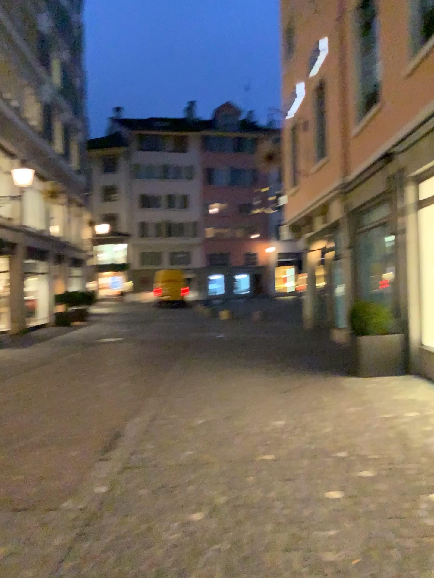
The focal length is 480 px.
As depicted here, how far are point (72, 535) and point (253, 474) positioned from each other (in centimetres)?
126

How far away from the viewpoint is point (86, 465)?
12.2 feet

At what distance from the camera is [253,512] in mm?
2807

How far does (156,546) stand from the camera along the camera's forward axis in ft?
8.35

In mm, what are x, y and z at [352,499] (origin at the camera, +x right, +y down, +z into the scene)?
(831, 1318, 2916)

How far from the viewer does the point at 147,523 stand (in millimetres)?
2770

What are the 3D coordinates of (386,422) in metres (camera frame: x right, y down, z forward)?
(1.59, 1.31, 4.48)

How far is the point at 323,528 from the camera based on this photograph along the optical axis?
259 cm

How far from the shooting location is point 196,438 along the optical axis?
4227 mm

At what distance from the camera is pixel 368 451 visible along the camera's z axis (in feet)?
12.3

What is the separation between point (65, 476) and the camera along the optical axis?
352cm

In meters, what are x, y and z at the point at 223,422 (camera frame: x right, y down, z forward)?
(0.07, 1.35, 4.62)

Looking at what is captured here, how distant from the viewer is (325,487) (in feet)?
10.1

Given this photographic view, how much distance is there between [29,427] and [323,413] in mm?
2888
